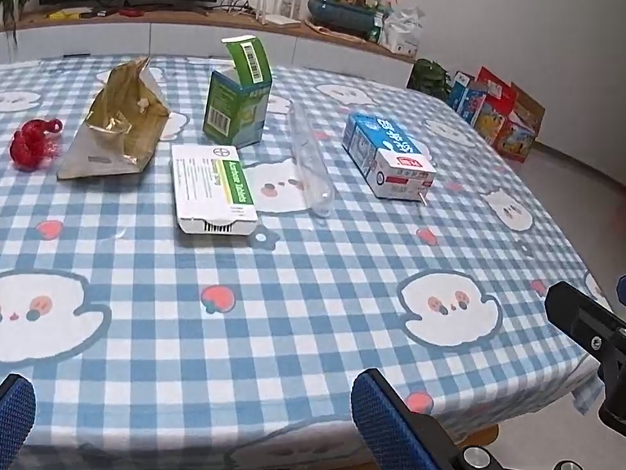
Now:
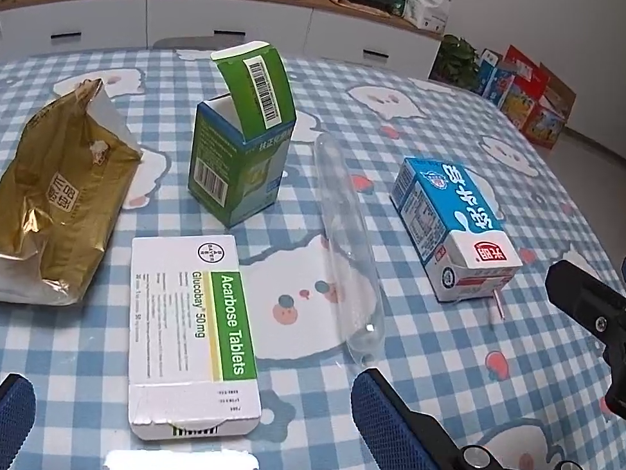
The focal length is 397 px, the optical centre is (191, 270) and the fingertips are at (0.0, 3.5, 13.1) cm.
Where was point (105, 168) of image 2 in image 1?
[146, 117]
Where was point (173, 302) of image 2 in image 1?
[200, 170]
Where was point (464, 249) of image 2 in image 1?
[388, 158]
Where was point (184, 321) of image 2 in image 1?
[207, 178]
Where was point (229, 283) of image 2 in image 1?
[233, 165]
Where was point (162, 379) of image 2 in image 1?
[197, 200]
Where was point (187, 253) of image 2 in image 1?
[206, 151]
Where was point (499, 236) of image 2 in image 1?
[418, 156]
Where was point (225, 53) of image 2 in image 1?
[229, 39]
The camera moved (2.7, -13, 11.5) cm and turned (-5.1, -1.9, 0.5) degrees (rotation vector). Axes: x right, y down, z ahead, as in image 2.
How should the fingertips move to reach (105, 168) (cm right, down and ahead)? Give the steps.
Same point in image 1: (146, 117)
Lens distortion: too large to triangulate
Depth by eye ≈ 28.4 cm
Right of the camera ≈ -6.4 cm
Down from the camera ≈ -7.6 cm
Offset = (right, down, depth) - fingertips = (-6.4, -7.6, 28.4) - (0.0, 3.5, 13.1) = (-6.4, -11.1, 15.3) cm
Between the fingers? no
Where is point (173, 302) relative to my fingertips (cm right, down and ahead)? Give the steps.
Same point in image 1: (200, 170)
Lens distortion: small
Without the rotation = (200, 170) rotated by (5.1, 1.9, -0.5) degrees = (213, 131)
Parallax in y = 131 - 302 = -171 px
Pixels from centre = 131 - 270 = -139 px
Depth = (focal length · move down - pixels from centre · move ahead) / parallax = (397 · (-13) - (-139) · 11.5) / (-171) = (-5161 - (-1598.5)) / (-171) = -3562.5 / (-171) = 20.8 cm
Right of the camera = (x - centre x) · depth / focal length = (173 - 191) · 20.8 / 397 = -0.9 cm
Down from the camera = (y - centre y) · depth / focal length = (302 - 270) · 20.8 / 397 = 1.7 cm
Offset = (right, down, depth) - fingertips = (-0.9, 1.7, 20.8) - (0.0, 3.5, 13.1) = (-0.9, -1.8, 7.7) cm
Between the fingers? no
